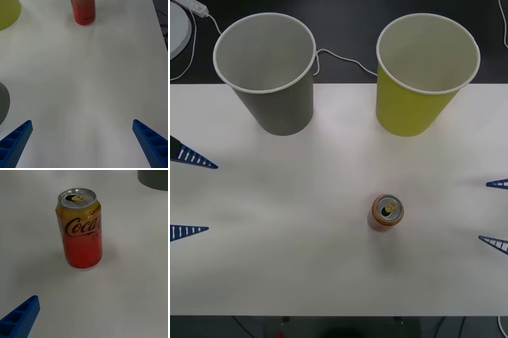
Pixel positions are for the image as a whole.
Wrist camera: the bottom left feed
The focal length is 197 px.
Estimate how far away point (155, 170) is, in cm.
52.2
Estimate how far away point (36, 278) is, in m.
0.313
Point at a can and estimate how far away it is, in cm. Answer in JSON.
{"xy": [80, 228], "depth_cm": 26.9}
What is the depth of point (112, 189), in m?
0.552
